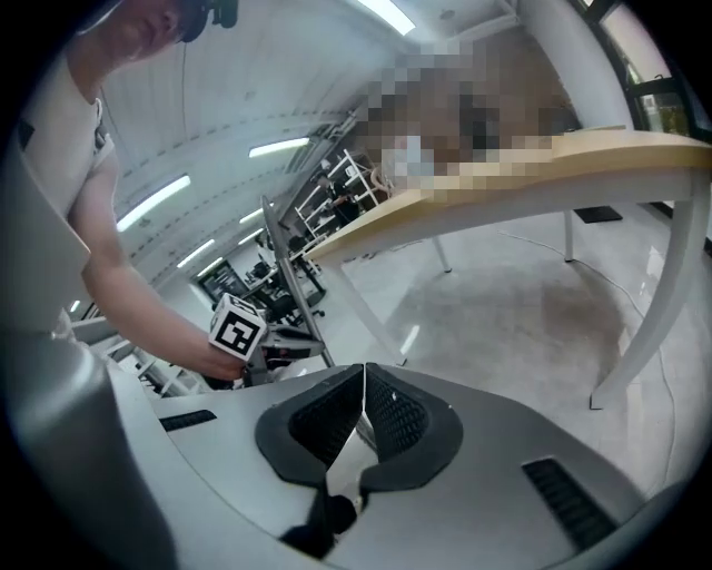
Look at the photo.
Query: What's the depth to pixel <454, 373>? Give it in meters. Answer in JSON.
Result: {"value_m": 0.64}
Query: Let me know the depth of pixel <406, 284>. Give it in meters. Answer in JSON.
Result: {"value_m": 1.47}
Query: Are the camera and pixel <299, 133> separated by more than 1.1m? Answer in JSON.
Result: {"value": true}
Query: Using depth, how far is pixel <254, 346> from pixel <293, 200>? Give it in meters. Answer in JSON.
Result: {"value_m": 5.47}
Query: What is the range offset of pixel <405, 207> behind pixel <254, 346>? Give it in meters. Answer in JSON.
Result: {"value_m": 0.05}
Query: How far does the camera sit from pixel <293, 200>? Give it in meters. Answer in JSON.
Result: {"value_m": 4.61}
